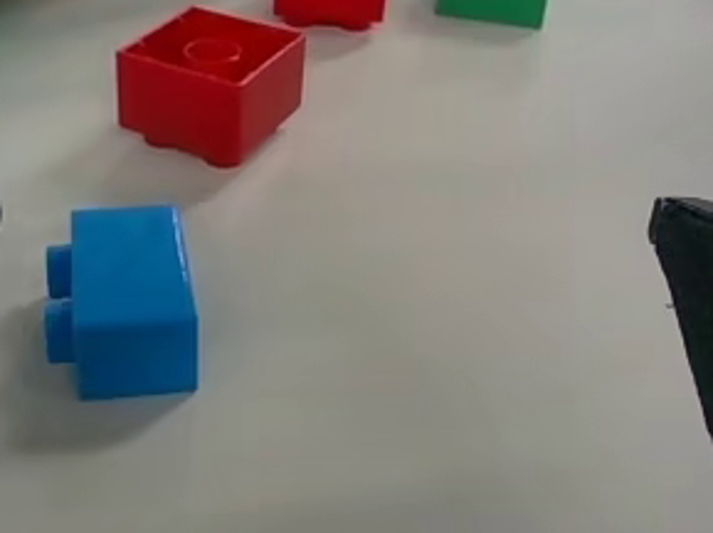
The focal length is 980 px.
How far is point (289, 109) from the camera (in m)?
0.234
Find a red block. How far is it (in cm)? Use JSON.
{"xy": [213, 82], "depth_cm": 20.8}
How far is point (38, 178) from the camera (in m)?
0.214
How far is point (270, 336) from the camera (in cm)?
17.3
